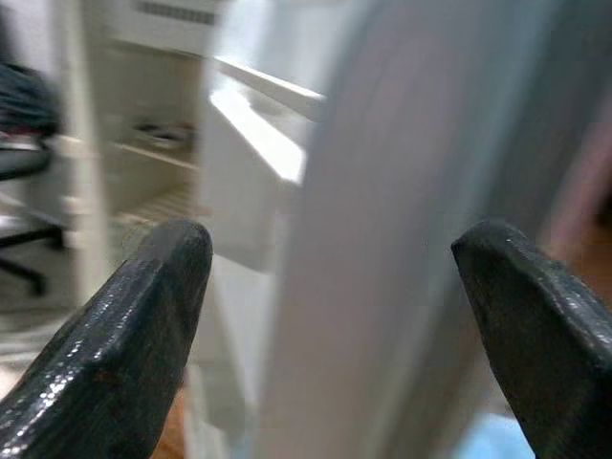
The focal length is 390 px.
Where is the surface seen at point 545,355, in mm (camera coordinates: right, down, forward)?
(43, 23, 68)

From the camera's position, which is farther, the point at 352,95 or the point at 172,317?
the point at 352,95

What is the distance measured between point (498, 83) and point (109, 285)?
0.139m

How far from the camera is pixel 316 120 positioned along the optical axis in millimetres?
151

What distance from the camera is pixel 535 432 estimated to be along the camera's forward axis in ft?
0.231

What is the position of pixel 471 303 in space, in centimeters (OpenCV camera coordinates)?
(4.3, 2.0, 9.8)

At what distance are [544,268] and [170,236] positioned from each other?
0.254 feet

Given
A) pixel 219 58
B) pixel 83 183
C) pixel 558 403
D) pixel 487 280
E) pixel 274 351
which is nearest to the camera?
pixel 558 403

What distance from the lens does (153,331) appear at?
66 millimetres

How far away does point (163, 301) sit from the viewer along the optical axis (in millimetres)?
69

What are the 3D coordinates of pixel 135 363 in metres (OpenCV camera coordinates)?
(-0.027, 0.022, 0.061)

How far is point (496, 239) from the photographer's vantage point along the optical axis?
88 mm

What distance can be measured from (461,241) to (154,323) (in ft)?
0.256

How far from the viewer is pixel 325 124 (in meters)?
0.150

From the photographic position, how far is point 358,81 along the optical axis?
0.142m

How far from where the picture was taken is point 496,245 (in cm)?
8.6

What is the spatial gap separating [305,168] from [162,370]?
0.104m

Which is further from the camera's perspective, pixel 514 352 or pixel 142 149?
pixel 142 149

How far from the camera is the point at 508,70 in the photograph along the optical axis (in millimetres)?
134

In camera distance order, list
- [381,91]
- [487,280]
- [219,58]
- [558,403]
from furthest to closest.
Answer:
[219,58], [381,91], [487,280], [558,403]

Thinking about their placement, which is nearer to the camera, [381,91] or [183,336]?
[183,336]
